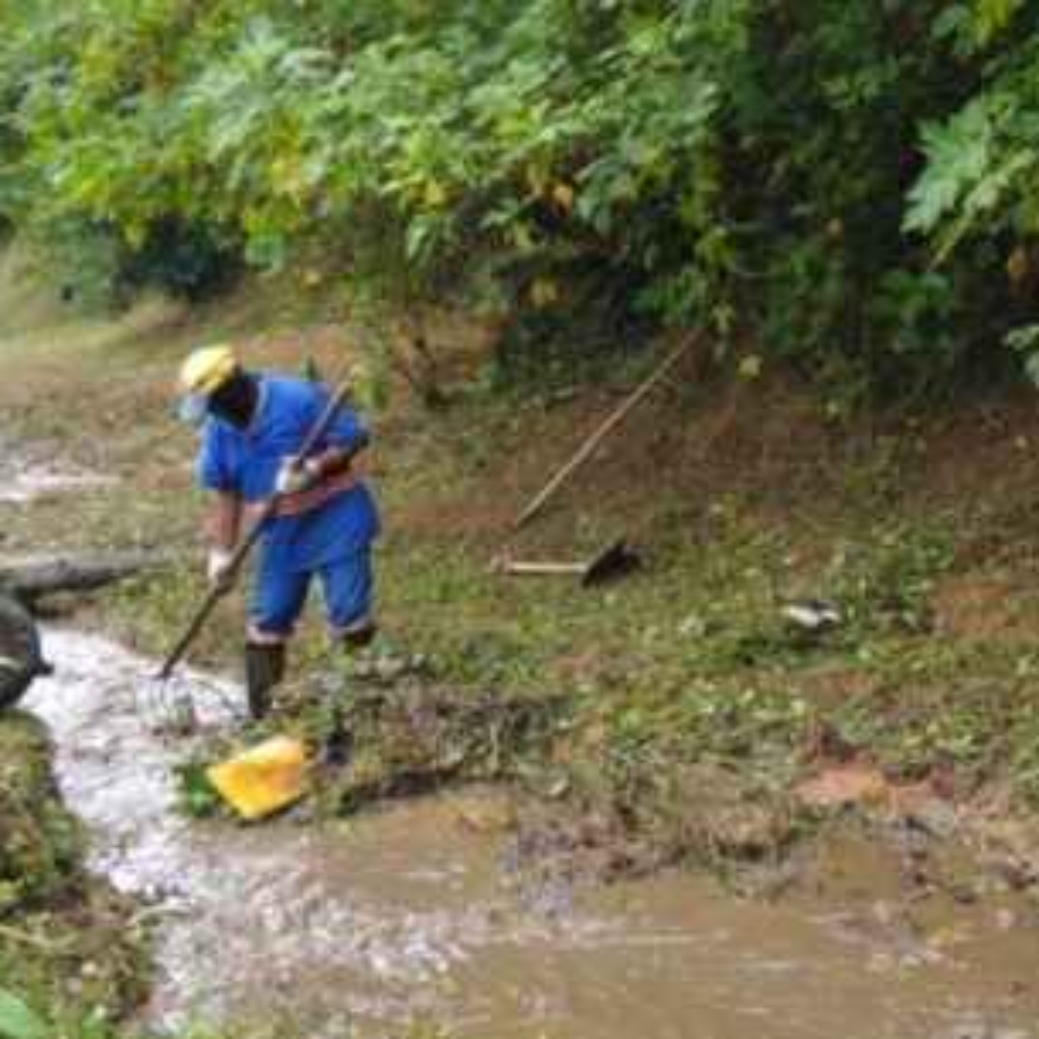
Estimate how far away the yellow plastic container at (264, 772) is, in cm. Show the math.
Opposite edges: (218, 798), (311, 749)
Real span ≈ 37.2 cm
Span in pixels = √((311 − 218)² + (798 − 749)²) = 105 px
Focal length ≈ 1940 px
Depth = focal length × real span ÷ span in pixels = 1940 × 37.2 ÷ 105 = 687.3 cm
